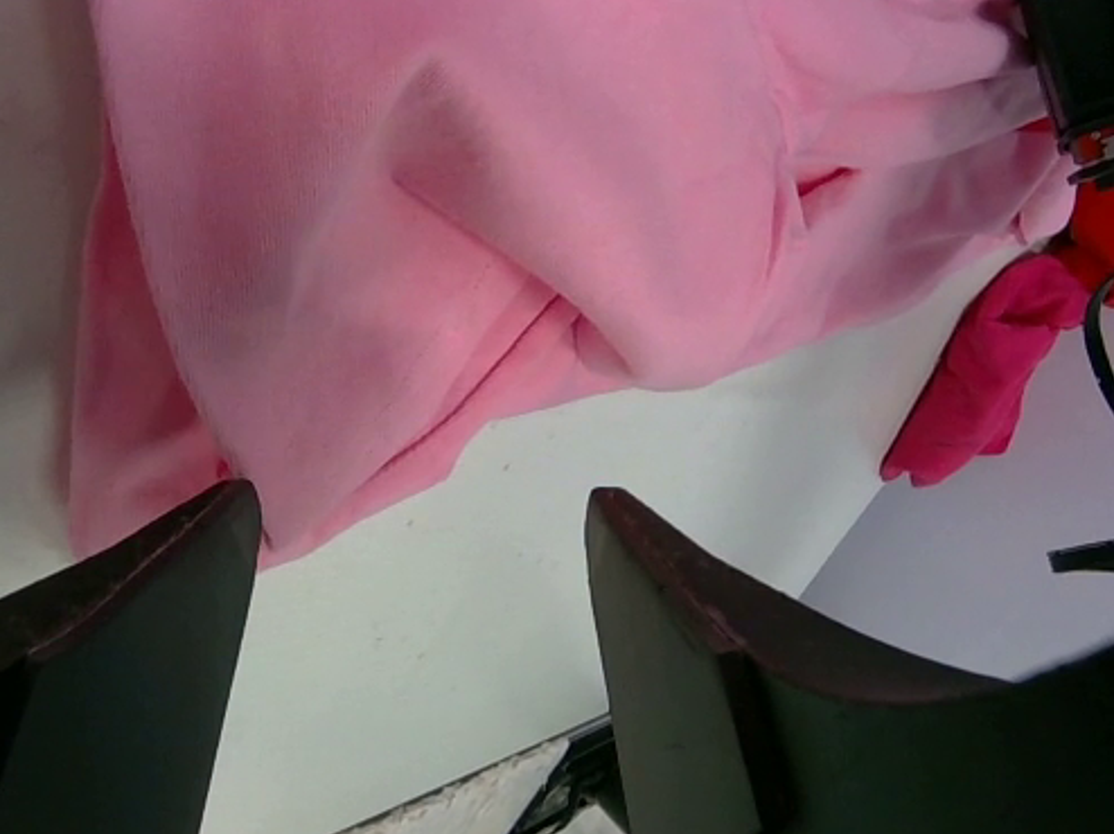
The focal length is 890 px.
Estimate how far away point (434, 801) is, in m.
0.434
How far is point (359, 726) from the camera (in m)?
0.329
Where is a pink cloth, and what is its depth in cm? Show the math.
Location: (964, 420)
Edge pixels: (924, 486), (1056, 260)
Size in pixels = sqrt((1056 - 924)^2 + (486 - 260)^2) = 262 px
Real size: about 18.6 cm
Depth = focal length * real size / size in pixels = 890 * 18.6 / 262 = 63.2 cm
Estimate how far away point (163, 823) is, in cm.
10.4
